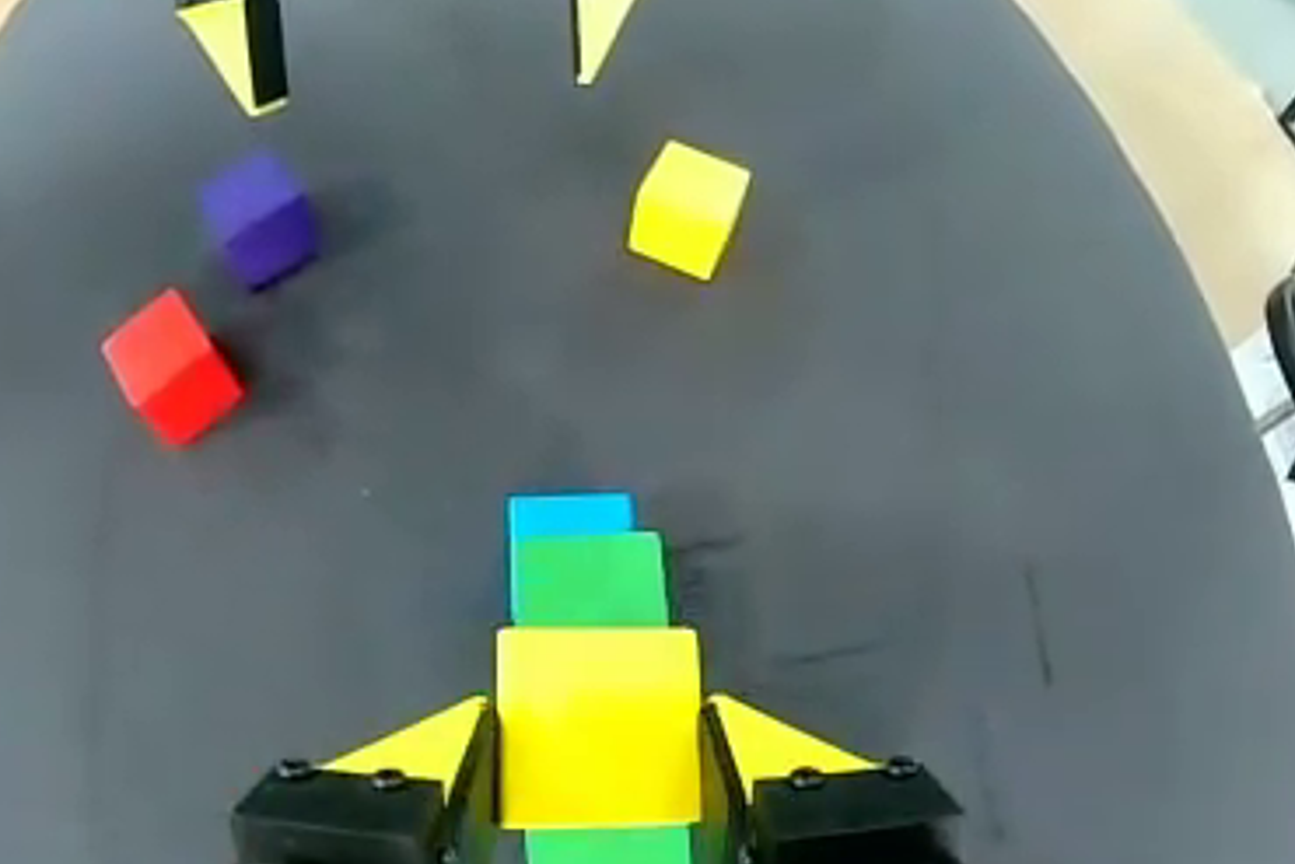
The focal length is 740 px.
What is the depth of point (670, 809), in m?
0.110
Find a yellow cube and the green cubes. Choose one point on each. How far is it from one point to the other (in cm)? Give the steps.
Yellow cube: pixel (600, 722), depth ≈ 11.3 cm
Green cubes: pixel (589, 582), depth ≈ 14.2 cm
Difference in the image plane ≈ 1.8 cm
Depth difference = 14.2 - 11.3 = 2.9 cm
Total distance = √(difference in the image plane² + depth difference²) = √(1.8² + 2.9²) = 3.4 cm
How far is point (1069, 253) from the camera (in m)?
0.285
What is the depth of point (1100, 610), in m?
0.215
